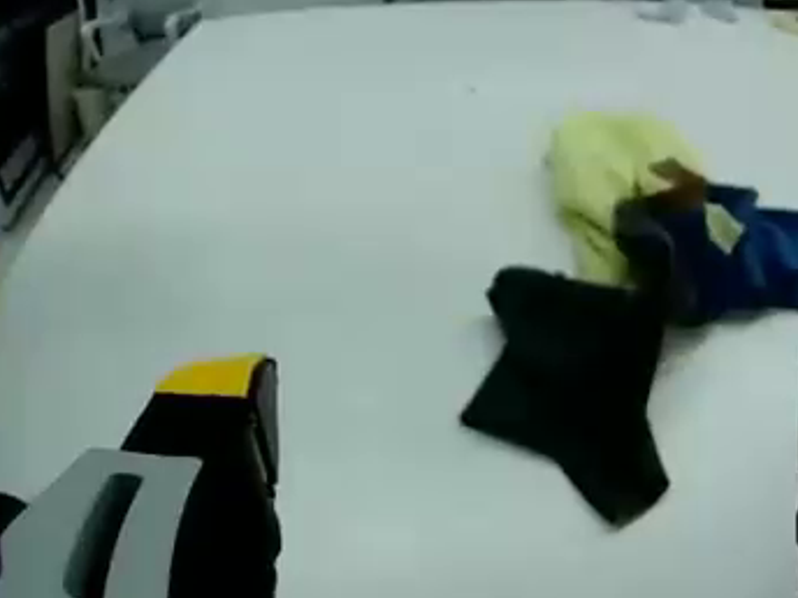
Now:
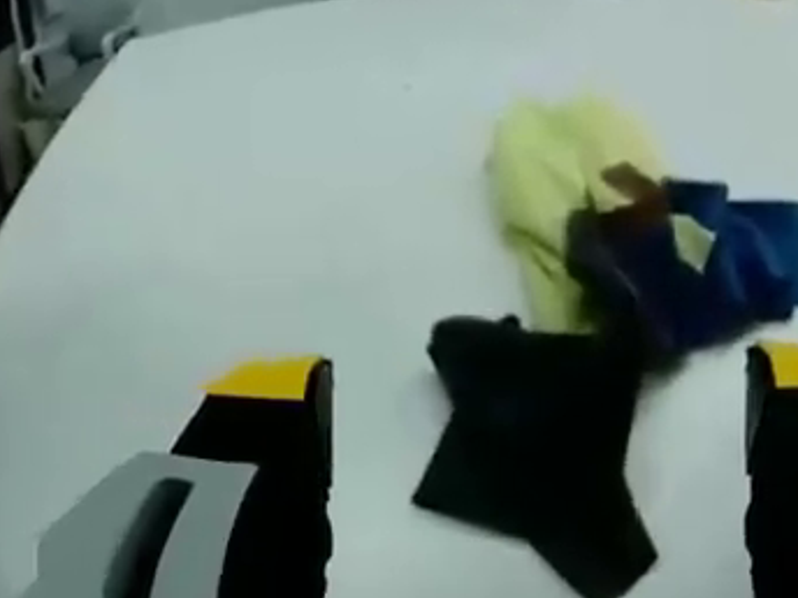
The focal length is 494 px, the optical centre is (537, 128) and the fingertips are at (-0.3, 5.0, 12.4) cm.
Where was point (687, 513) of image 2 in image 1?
[701, 449]
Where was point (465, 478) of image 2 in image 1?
[509, 405]
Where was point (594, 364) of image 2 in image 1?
[626, 314]
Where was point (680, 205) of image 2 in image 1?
[715, 198]
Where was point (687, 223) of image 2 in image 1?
[720, 213]
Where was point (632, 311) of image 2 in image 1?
[665, 271]
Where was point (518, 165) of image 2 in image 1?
[573, 161]
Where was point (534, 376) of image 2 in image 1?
[578, 325]
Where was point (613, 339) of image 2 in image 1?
[646, 299]
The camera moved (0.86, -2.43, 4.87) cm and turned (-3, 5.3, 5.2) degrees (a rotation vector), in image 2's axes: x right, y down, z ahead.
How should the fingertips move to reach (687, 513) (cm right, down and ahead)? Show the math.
In image 1: (701, 449)
Lens distortion: too large to triangulate
Depth ≈ 15.6 cm
Right of the camera ≈ 6.4 cm
Down from the camera ≈ 16.5 cm
Offset = (right, down, depth) - fingertips = (6.4, 16.5, 15.6) - (-0.3, 5.0, 12.4) = (6.7, 11.5, 3.2) cm
Between the fingers? no
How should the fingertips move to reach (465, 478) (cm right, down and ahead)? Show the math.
In image 1: (509, 405)
Lens distortion: too large to triangulate
Depth ≈ 16.7 cm
Right of the camera ≈ -3.0 cm
Down from the camera ≈ 14.7 cm
Offset = (right, down, depth) - fingertips = (-3.0, 14.7, 16.7) - (-0.3, 5.0, 12.4) = (-2.7, 9.7, 4.3) cm
Between the fingers? no
